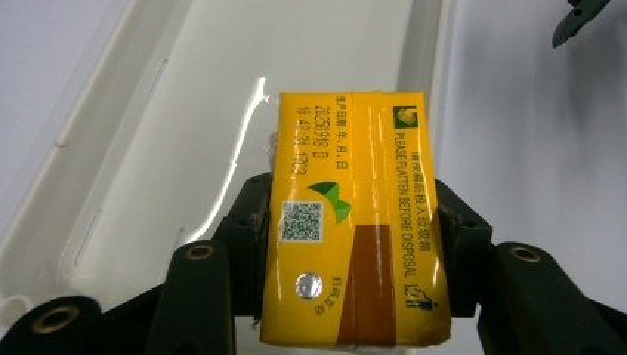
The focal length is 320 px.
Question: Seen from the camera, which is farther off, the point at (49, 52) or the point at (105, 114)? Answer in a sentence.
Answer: The point at (49, 52) is further away.

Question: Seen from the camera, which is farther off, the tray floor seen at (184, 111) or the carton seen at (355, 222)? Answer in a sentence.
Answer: The tray floor is further away.

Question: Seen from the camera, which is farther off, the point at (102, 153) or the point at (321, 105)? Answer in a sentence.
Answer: The point at (102, 153) is further away.

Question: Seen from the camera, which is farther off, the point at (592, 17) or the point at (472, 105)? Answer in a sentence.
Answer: The point at (472, 105) is further away.

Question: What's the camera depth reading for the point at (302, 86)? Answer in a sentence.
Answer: The camera is 228 millimeters from the point at (302, 86).

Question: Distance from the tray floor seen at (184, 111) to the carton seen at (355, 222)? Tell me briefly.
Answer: Looks like 183 millimeters.

